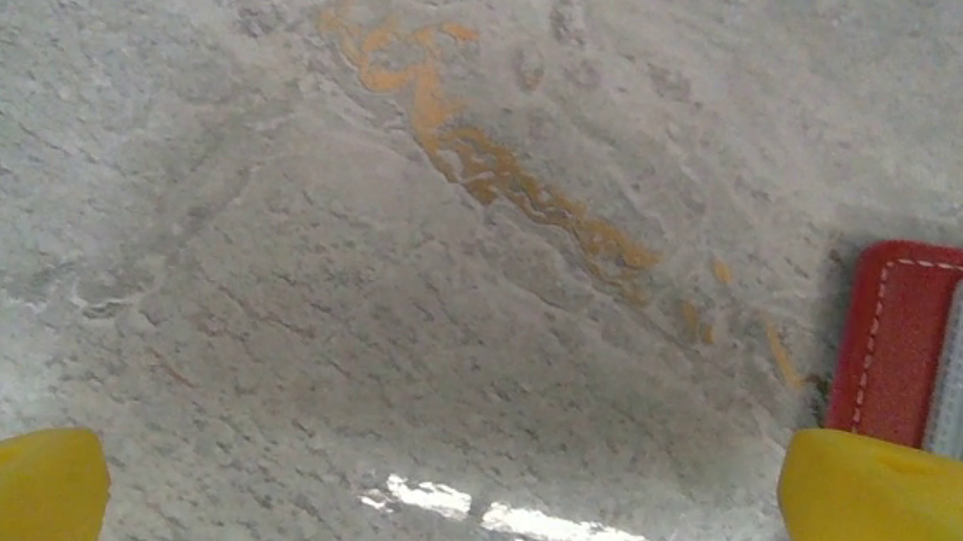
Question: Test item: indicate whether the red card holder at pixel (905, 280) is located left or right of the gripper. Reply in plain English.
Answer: Confirmed: right.

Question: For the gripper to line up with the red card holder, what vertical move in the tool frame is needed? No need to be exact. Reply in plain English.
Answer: Should be 13 mm up.

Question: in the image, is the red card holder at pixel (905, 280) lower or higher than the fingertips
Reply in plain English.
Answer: In the image, the red card holder at pixel (905, 280) appears higher than the fingertips.

